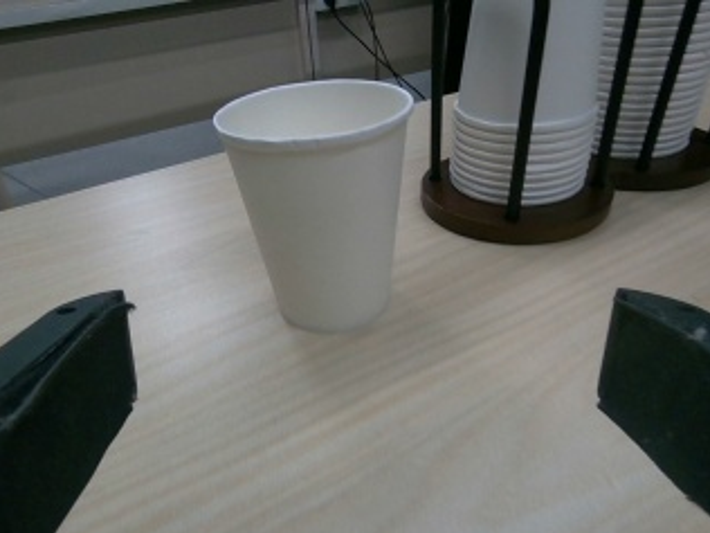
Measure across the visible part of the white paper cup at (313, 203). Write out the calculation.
True span: about 10.7 cm
Opposite edges: (313, 82), (313, 329)
Apparent span = 329 - 82 = 247 px
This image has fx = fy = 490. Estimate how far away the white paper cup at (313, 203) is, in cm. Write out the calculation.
Depth = focal length * true span / apparent span = 490 * 10.7 / 247 = 21.2 cm
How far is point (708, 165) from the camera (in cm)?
28.6
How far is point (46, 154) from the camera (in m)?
1.44
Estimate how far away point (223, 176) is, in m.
0.37
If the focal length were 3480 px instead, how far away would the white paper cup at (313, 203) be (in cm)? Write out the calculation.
Depth = focal length * true span / apparent span = 3480 * 10.7 / 247 = 150.8 cm
